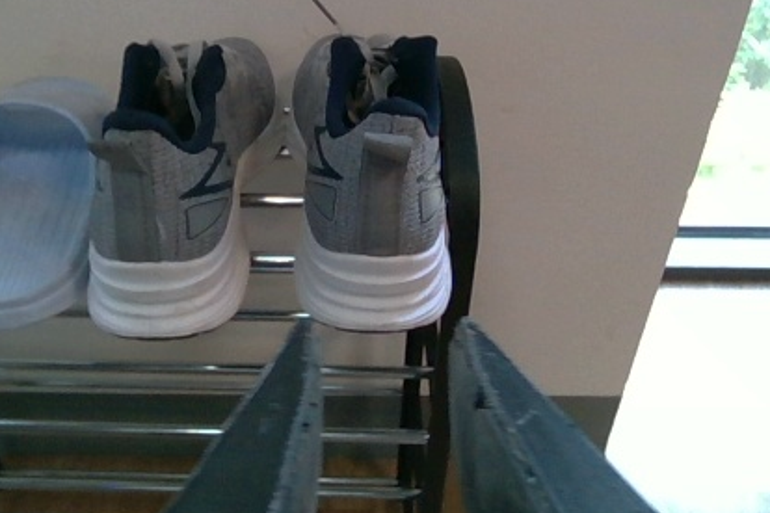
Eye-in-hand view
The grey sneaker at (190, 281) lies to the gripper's left.
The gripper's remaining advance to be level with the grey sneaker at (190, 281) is 20.0 cm.
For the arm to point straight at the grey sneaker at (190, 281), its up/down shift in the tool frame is 14.8 cm down.
